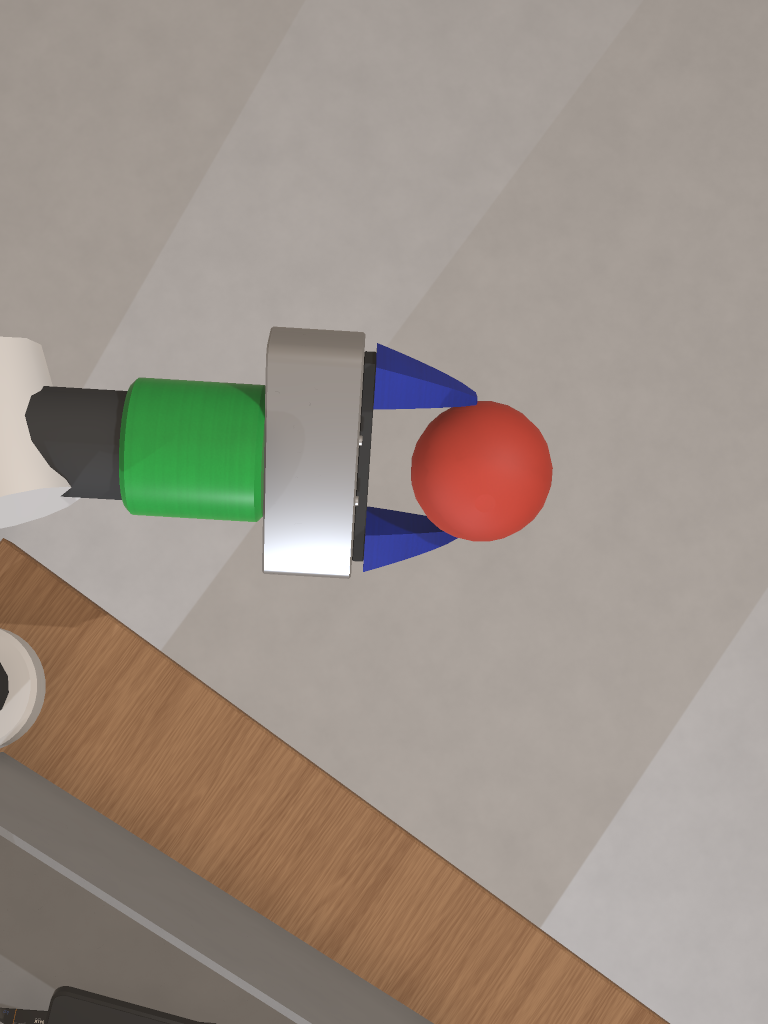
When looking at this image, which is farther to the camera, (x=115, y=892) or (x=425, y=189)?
(x=425, y=189)

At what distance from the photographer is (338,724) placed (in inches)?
66.25

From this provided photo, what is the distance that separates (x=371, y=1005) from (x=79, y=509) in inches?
38.77

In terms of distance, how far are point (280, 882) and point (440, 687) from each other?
743 mm

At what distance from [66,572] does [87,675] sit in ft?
2.439

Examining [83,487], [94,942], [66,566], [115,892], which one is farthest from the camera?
[66,566]

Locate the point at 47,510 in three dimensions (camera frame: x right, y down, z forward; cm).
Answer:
(-17.4, -0.1, 66.1)

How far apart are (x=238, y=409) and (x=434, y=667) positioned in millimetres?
1119

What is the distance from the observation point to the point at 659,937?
1.652 meters

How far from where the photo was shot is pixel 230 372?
175.1 centimetres

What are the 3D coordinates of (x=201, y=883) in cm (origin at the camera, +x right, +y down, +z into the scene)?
(-13.5, 27.4, 94.4)

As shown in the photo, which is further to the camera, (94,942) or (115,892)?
(94,942)

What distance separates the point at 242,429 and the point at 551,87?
1375mm

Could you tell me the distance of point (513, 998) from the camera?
96.0 centimetres

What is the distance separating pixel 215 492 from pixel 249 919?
43.0 cm

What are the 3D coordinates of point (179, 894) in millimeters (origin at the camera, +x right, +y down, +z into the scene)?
(-138, 259, 864)

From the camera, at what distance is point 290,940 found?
936 millimetres

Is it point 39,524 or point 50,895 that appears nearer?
point 50,895

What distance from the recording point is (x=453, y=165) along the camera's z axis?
5.921 ft

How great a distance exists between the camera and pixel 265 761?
98.1 cm

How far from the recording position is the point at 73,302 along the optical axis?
176.1 centimetres

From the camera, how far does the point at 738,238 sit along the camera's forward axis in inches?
70.83

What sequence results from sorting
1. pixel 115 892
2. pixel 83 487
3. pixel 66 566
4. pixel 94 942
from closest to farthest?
pixel 83 487 → pixel 115 892 → pixel 94 942 → pixel 66 566
